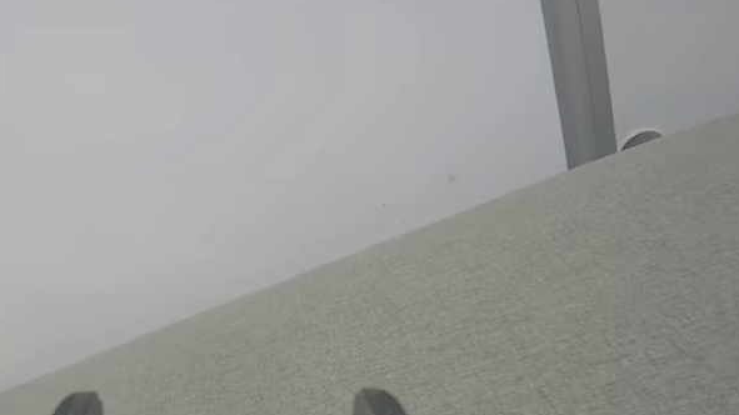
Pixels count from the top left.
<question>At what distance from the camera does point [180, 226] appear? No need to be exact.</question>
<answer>In camera coordinates, point [180, 226] has a depth of 57 centimeters.</answer>
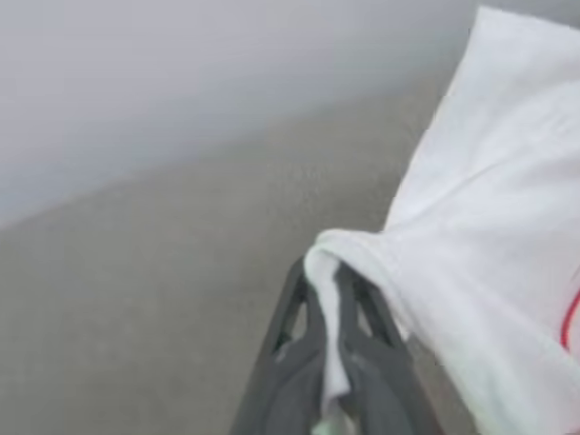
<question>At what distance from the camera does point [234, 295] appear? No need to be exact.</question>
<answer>In camera coordinates, point [234, 295] has a depth of 32 centimeters.</answer>
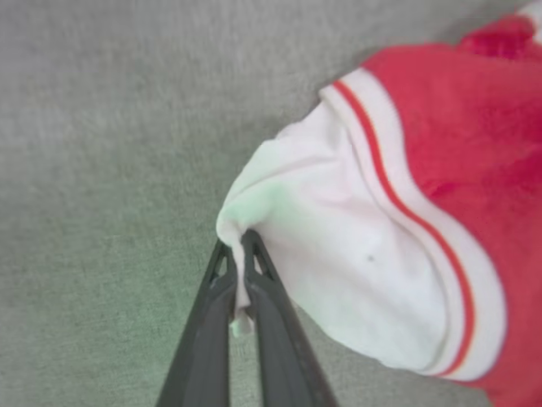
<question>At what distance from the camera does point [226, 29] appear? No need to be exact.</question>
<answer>In camera coordinates, point [226, 29] has a depth of 12 centimeters.</answer>
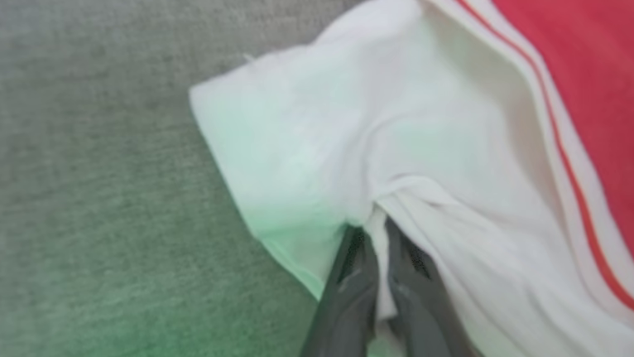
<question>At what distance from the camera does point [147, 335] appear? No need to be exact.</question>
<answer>In camera coordinates, point [147, 335] has a depth of 9 centimeters.</answer>
